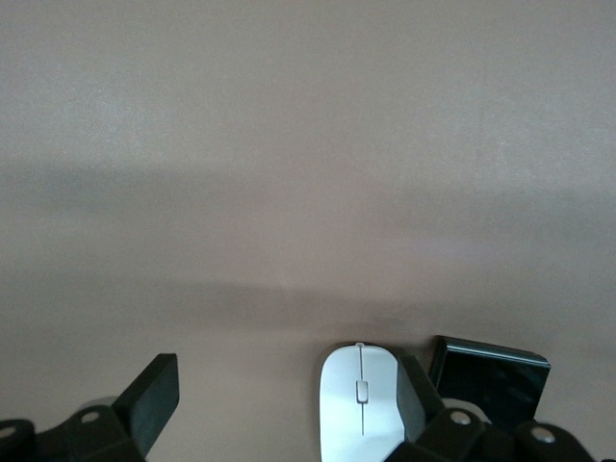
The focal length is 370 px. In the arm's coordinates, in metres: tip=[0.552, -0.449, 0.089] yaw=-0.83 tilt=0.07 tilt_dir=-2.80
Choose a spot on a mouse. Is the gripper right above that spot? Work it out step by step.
Mouse: pixel (362, 428)
Where the gripper would land: (300, 304)
Error right in the picture ≈ 0.040 m
Error up in the picture ≈ -0.077 m
Picture right, in the arm's axes = (cos(yaw), sin(yaw)) = (cos(-0.83), sin(-0.83)) = (0.675, -0.738)
Picture up, in the arm's axes = (-sin(yaw), cos(yaw)) = (0.738, 0.675)
Move = error right × picture right + error up × picture up = 0.040 × (0.675, -0.738) + (-0.077) × (0.738, 0.675) = (-0.030, -0.081) m
Goal = tip + move = (0.552, -0.449) + (-0.030, -0.081) = (0.522, -0.530) m
Distance to move = √((-0.030)² + (-0.081)²) = 0.086 m
Lined up (within 0.02 m)? 0.086 ≥ 0.02, so no
